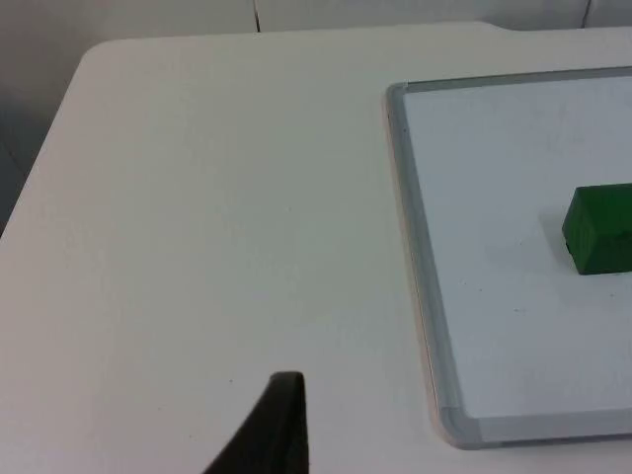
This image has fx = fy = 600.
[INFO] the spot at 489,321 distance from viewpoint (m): 0.449
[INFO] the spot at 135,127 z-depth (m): 0.621
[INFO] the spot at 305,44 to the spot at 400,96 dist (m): 0.147
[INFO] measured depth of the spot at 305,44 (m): 0.708
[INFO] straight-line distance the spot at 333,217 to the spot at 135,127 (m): 0.241
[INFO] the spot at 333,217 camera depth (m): 0.526
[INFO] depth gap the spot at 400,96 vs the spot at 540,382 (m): 0.218
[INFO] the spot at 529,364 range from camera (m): 0.424
